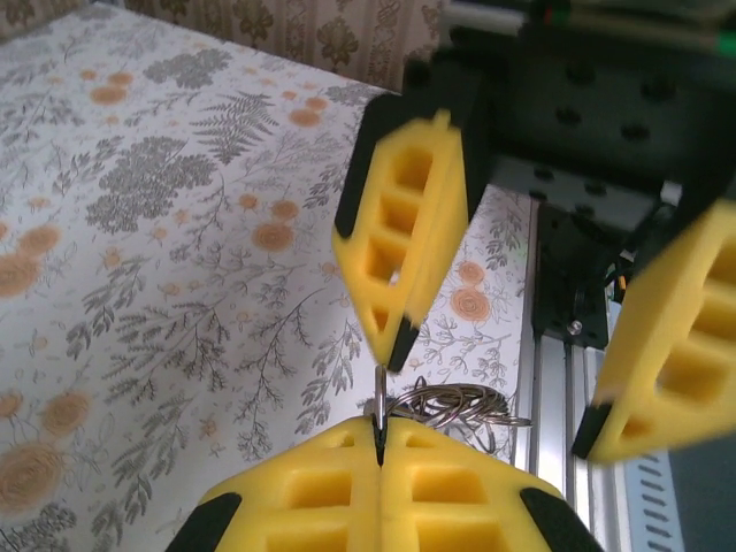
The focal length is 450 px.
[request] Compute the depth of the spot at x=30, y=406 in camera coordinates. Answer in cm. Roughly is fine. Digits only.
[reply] 31
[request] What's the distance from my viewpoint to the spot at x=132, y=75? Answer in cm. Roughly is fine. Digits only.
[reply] 58
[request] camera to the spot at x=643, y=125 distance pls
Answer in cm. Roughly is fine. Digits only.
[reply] 11
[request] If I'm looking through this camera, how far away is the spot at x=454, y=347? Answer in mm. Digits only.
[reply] 395
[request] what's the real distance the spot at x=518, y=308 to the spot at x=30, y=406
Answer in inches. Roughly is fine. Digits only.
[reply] 16
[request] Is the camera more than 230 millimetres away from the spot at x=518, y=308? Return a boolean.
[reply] true
